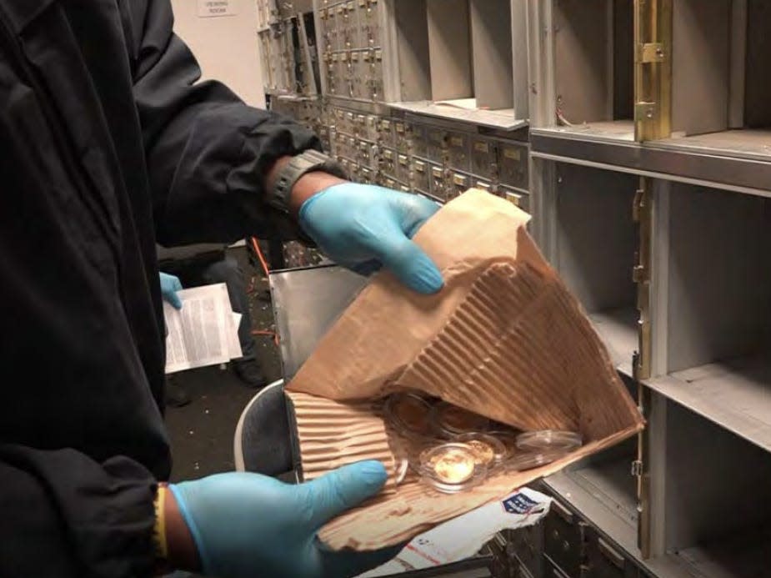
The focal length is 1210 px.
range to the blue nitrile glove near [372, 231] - 1.147m.
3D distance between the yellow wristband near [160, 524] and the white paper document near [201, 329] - 1.140m.
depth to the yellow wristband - 0.971m.
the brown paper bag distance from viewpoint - 1.043m.
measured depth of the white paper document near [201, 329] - 2.096m.
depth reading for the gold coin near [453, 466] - 1.020m.
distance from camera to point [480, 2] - 2.123m.
